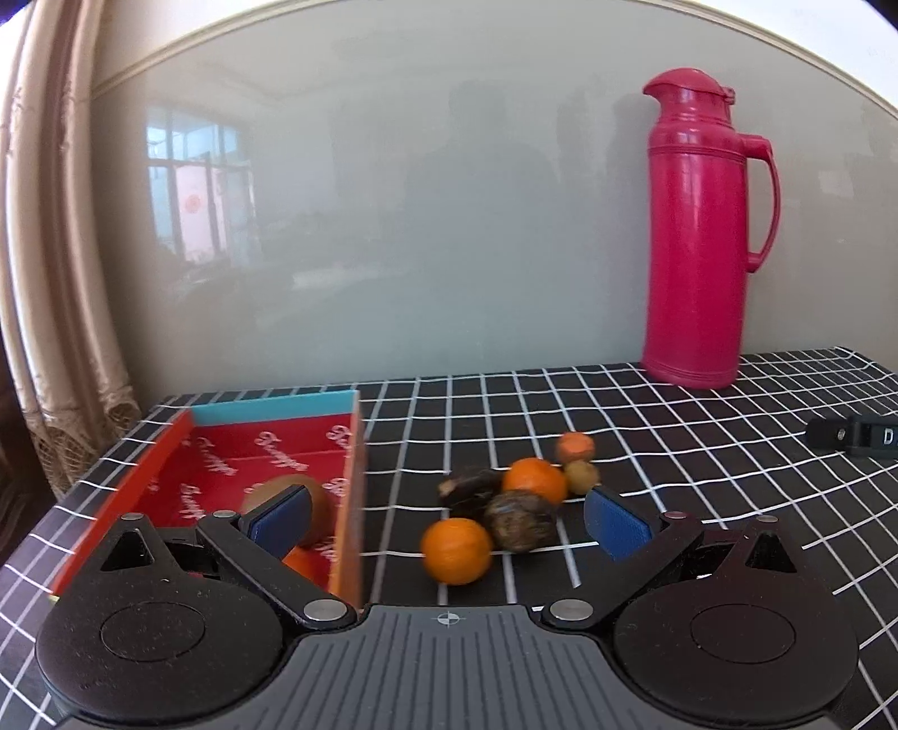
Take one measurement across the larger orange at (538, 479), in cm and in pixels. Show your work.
Actual size ≈ 4.3 cm
Endpoints: (507, 470), (568, 488)
Size in the image = √((568 - 507)² + (488 - 470)²) = 64 px
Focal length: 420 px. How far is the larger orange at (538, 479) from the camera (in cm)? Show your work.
Distance from the camera = focal length · actual size / size in the image = 420 · 4.3 / 64 = 28.2 cm
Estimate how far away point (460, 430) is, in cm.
39.6
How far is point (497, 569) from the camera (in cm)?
23.6
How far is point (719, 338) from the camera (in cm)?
41.4
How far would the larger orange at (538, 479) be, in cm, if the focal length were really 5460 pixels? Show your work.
Distance from the camera = focal length · actual size / size in the image = 5460 · 4.3 / 64 = 366.8 cm
